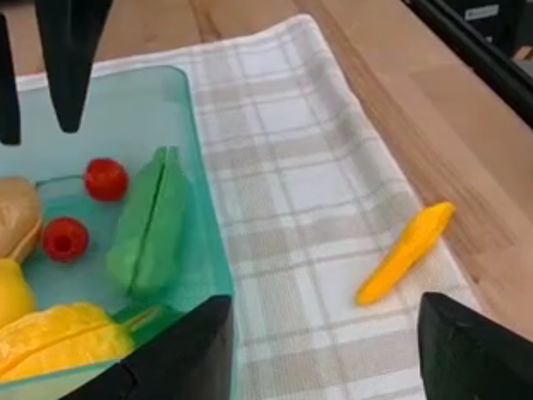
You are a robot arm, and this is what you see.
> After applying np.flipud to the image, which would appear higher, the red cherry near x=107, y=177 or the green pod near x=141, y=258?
the green pod
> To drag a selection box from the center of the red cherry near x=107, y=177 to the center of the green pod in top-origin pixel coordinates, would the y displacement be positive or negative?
positive
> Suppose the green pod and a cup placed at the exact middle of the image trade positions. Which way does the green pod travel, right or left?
right
